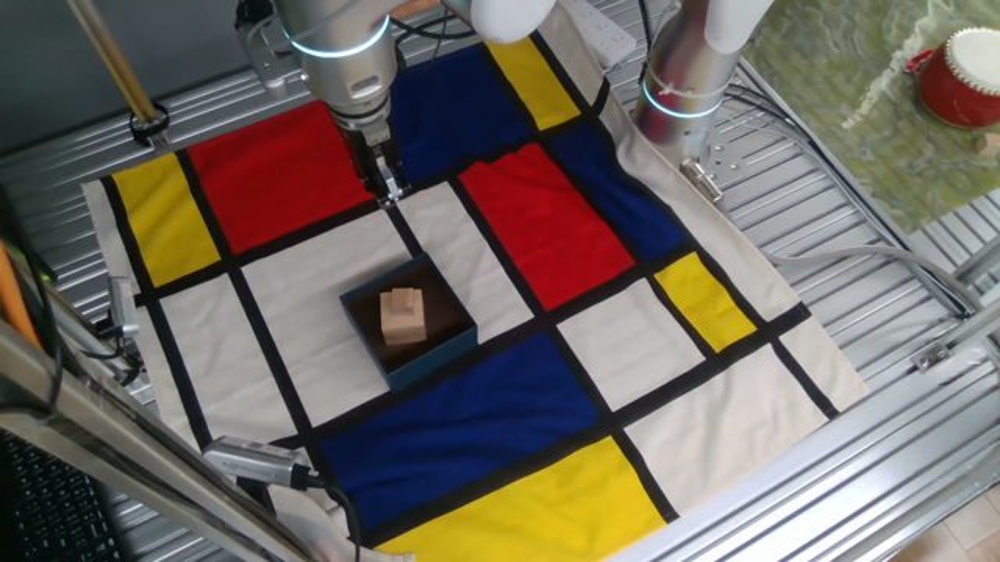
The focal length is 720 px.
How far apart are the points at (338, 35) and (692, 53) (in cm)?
53.6
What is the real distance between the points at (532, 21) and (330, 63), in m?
0.197
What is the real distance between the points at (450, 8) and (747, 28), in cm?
49.4
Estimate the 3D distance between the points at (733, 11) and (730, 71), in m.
0.139
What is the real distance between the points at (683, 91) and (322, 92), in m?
0.554
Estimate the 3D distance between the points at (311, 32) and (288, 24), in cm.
2.6
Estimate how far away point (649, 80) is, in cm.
108.6
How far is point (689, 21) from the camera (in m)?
0.949
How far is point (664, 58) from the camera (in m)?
1.023
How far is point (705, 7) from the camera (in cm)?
90.3
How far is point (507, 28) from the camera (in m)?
0.622
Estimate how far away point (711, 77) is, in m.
1.012
